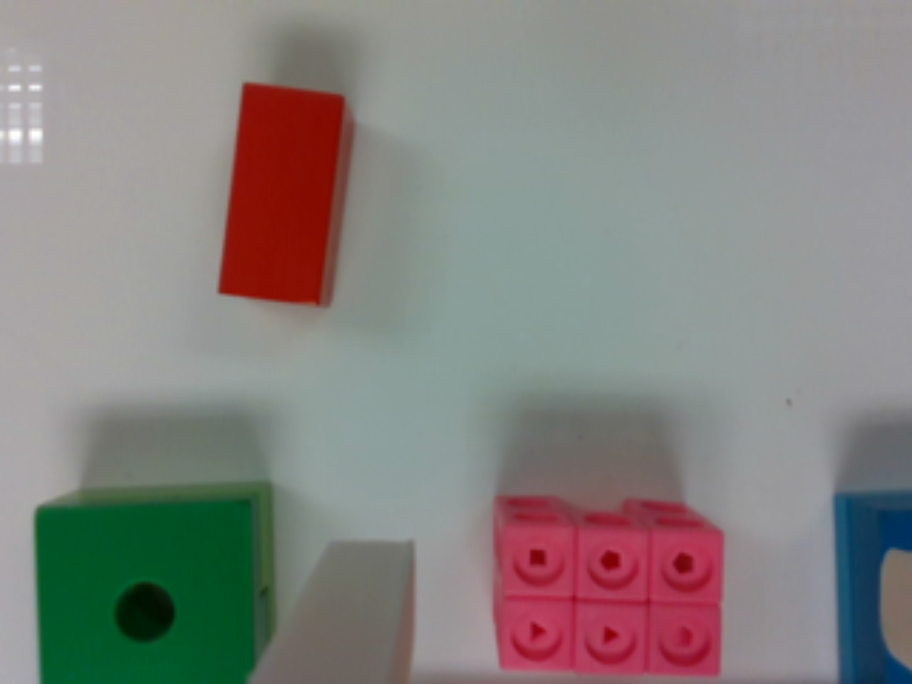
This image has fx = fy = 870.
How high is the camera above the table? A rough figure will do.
27cm
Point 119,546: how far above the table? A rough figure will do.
3cm
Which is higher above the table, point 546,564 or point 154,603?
point 546,564
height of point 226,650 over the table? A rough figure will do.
3cm
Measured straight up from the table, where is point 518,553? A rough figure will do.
4cm
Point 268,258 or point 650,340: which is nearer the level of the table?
point 650,340
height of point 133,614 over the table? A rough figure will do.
2cm
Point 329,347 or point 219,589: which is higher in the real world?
point 219,589
